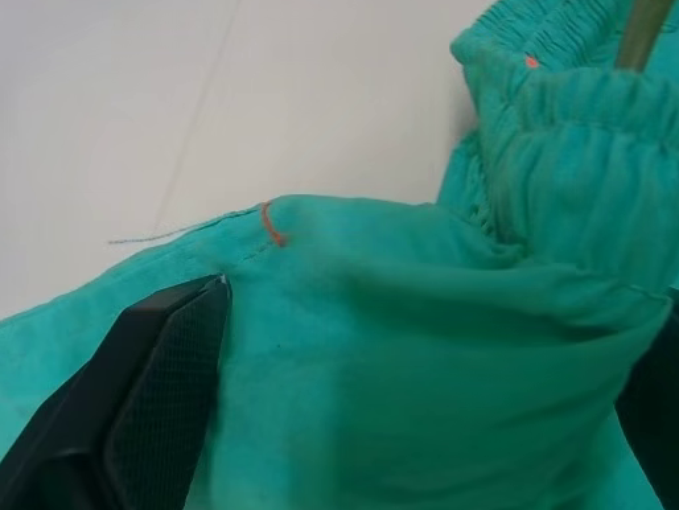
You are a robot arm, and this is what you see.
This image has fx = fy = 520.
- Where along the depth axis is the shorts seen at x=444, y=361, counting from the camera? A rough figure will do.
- 8 centimeters or so.
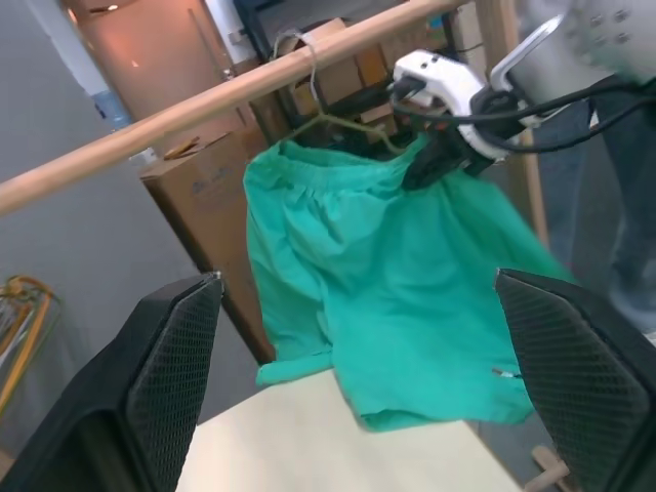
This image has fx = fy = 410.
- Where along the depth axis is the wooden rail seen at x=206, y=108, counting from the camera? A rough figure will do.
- 41 centimeters or so.
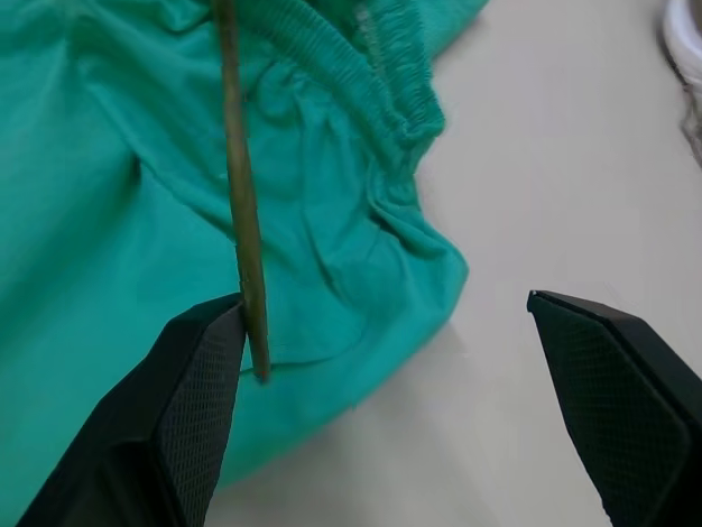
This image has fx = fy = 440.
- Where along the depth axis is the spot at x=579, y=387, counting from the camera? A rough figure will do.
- 8 centimeters or so.
